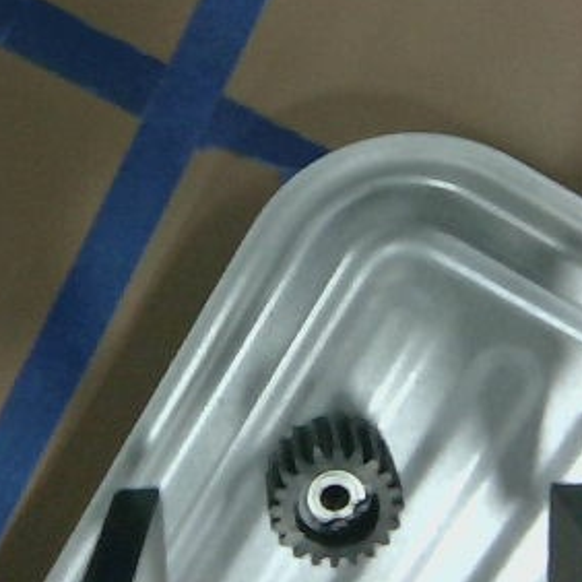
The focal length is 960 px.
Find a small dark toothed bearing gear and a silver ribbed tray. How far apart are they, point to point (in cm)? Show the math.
Small dark toothed bearing gear: pixel (331, 481), depth ≈ 15.1 cm
Silver ribbed tray: pixel (424, 285), depth ≈ 15.6 cm
Gap in the image plane ≈ 3.4 cm
Depth gap = 15.6 - 15.1 = 0.5 cm
Distance = √(gap in the image plane² + depth gap²) = √(3.4² + 0.5²) = 3.4 cm
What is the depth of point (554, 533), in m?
0.138
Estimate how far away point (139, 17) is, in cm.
15.4
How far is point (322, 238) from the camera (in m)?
0.151
